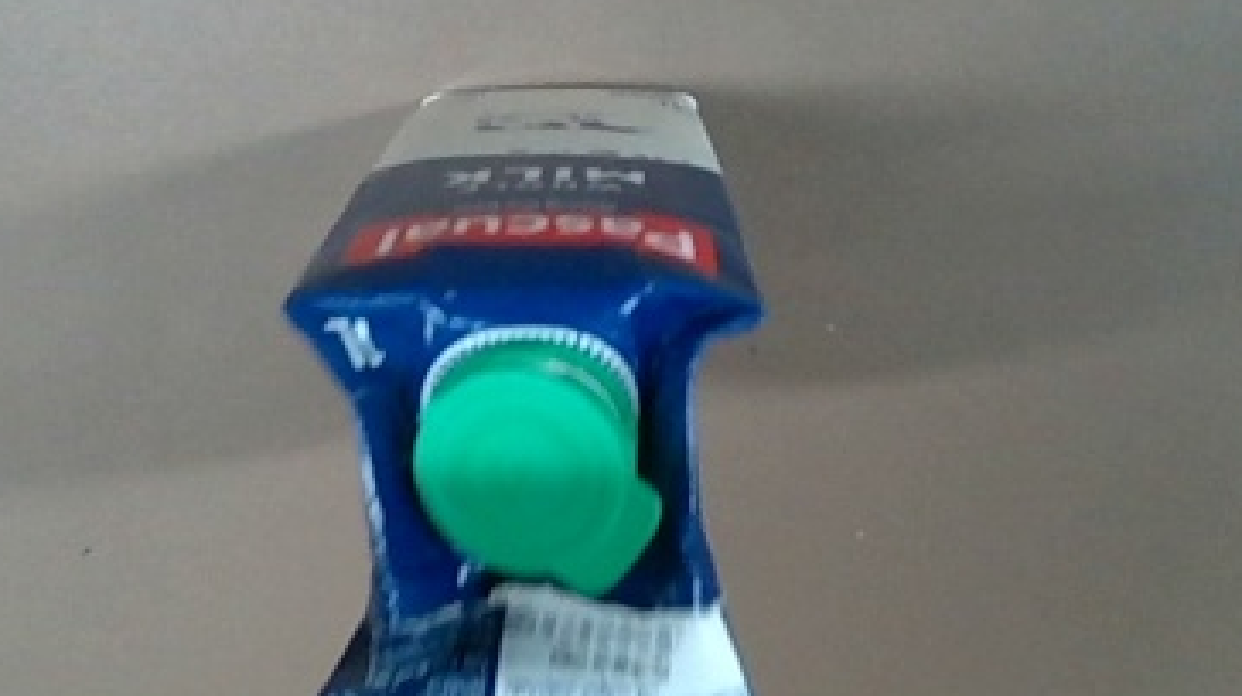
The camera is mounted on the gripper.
Operator: open gripper how much for the green cap?
A: 7.6cm
B: 3.0cm
C: 4.8cm
Robot: B
Operator: How far is the green cap from me, looking through this camera?
A: 11.1cm
B: 18.0cm
C: 6.8cm
D: 4.2cm
Robot: B
